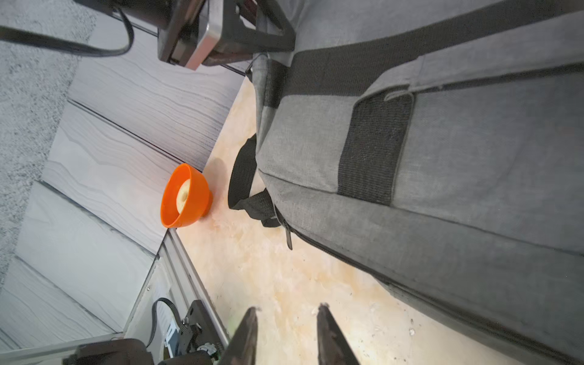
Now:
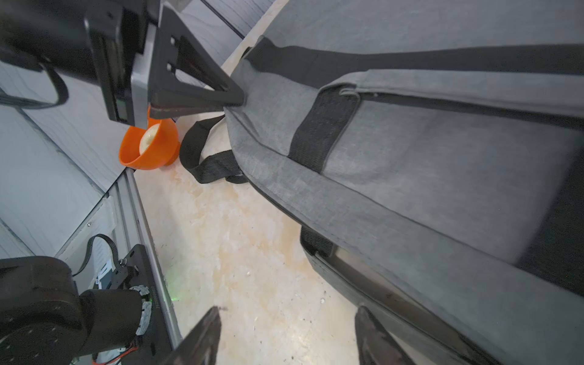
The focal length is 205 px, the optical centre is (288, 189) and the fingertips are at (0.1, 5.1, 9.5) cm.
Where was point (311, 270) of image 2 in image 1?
[387, 297]
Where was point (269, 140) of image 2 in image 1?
[309, 178]
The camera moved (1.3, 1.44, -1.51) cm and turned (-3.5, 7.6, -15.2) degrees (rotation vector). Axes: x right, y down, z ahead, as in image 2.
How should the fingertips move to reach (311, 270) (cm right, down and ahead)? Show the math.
Match in image 1: (387, 297)
Lens distortion: small
With the camera's turn undone = (387, 297) rotated by (3.5, -7.6, 15.2) degrees = (326, 294)
Parallax in y = 294 − 270 = 24 px
Pixels from centre = 294 − 189 = 105 px
Depth = (focal length × move down − pixels from centre × move ahead) ÷ parallax = (205 × 1.44 − 105 × (-1.51)) ÷ 24 = (295.2 − (-158.55)) ÷ 24 = 453.75 ÷ 24 = 18.9 cm
Right of the camera ≈ 2.1 cm
Down from the camera ≈ 6.9 cm
From the fingertips = (right, down, depth) − fingertips = (2.1, 6.9, 18.9) − (0.1, 5.1, 9.5) = (2.0, 1.8, 9.4) cm
Is that point where the fingertips would close? no
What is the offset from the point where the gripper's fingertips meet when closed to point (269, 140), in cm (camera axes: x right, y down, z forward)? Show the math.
Match in image 1: (309, 178)
Lens distortion: small, but non-square pixels can throw off triangulation
Depth ≈ 17.7 cm
Right of the camera ≈ -1.6 cm
Down from the camera ≈ -4.0 cm
From the fingertips = (right, down, depth) − fingertips = (-1.6, -4.0, 17.7) − (0.1, 5.1, 9.5) = (-1.7, -9.1, 8.2) cm
Is that point where the fingertips would close? no
